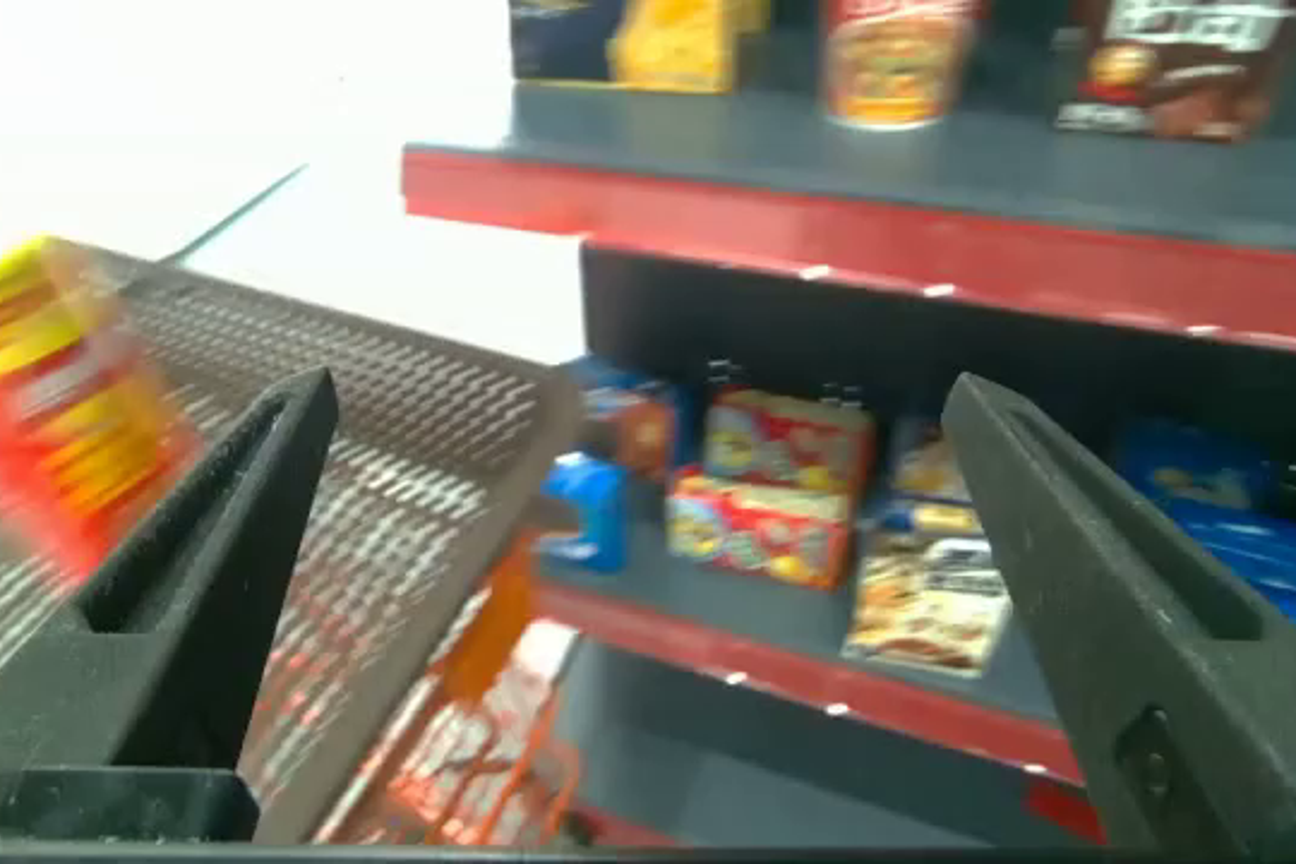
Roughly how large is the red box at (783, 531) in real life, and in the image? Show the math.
Actual size ≈ 15.4 cm
Edge pixels: (669, 510), (846, 544)
Size in pixels = √((846 - 669)² + (544 - 510)²) = 180 px
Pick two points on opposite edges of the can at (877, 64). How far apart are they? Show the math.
Actual size ≈ 7.7 cm
Edge pixels: (824, 64), (963, 64)
Size in pixels = 963 - 824 = 139 px
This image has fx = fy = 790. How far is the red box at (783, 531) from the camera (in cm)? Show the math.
Depth = focal length × actual size / size in pixels = 790 × 15.4 / 180 = 67.6 cm
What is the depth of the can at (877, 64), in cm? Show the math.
Depth = focal length × actual size / size in pixels = 790 × 7.7 / 139 = 43.8 cm
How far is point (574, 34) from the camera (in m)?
0.526
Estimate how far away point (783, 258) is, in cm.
44.0
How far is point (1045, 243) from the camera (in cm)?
39.4
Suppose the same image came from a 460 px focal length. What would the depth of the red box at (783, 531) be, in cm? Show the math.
Depth = focal length × actual size / size in pixels = 460 × 15.4 / 180 = 39.4 cm
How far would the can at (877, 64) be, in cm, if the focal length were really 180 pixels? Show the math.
Depth = focal length × actual size / size in pixels = 180 × 7.7 / 139 = 10.0 cm
